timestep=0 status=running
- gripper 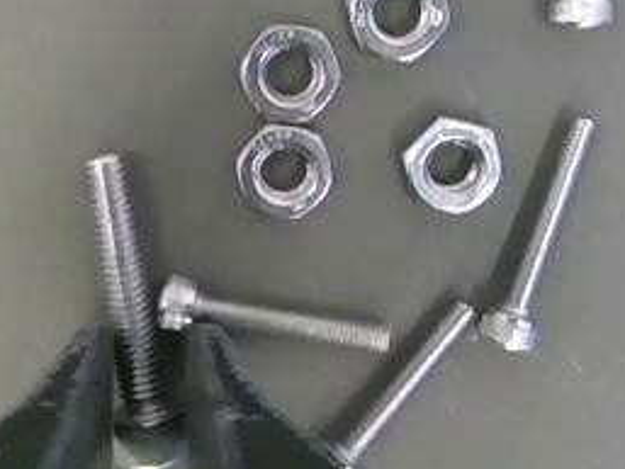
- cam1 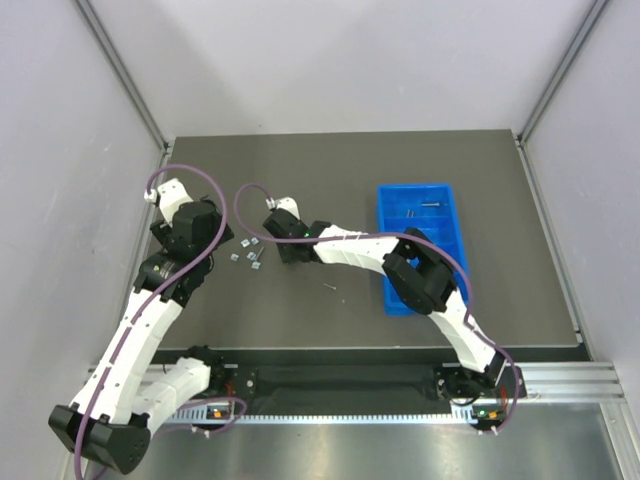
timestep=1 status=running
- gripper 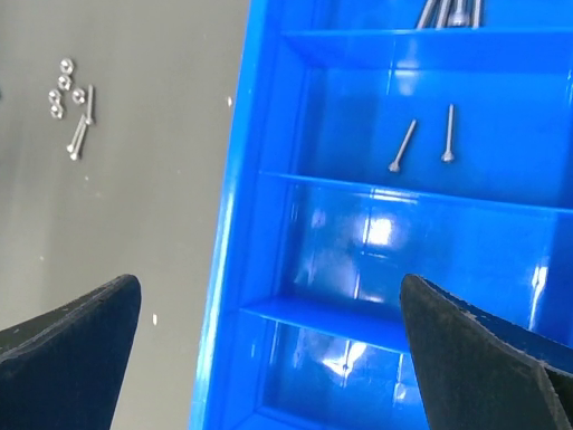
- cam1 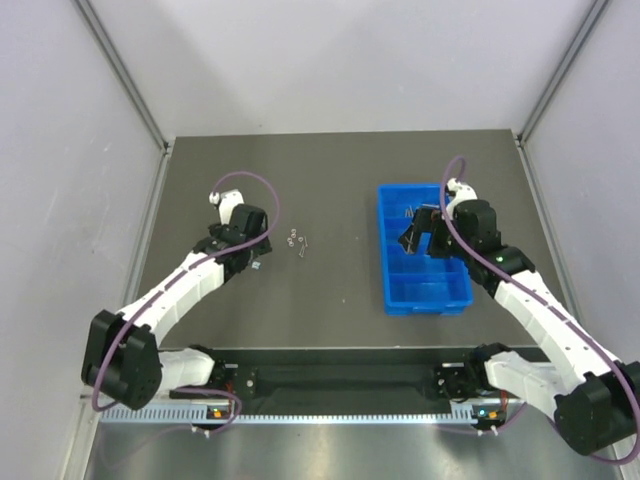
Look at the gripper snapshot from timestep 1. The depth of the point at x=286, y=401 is 12.1 inches.
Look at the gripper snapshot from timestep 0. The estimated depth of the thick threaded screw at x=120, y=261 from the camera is 5.6 inches.
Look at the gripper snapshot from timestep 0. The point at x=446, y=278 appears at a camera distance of 5.9 inches.
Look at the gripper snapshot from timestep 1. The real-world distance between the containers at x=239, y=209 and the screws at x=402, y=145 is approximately 4.5 inches.
